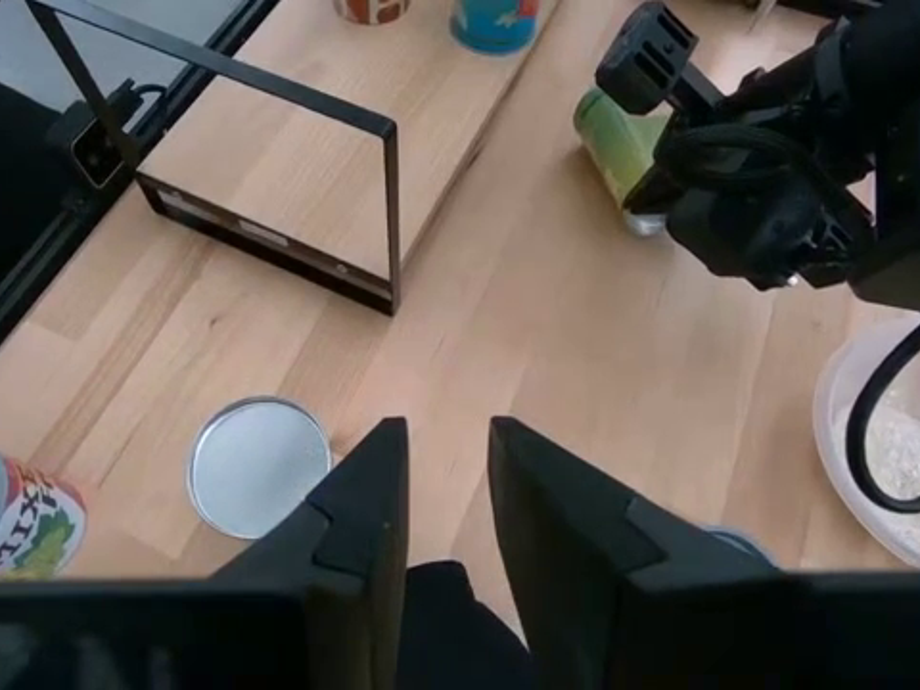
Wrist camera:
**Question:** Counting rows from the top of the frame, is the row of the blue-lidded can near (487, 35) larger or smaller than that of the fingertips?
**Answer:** smaller

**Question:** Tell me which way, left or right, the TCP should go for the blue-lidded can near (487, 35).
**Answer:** right

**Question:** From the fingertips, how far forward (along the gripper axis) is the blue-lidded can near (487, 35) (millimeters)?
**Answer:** 411

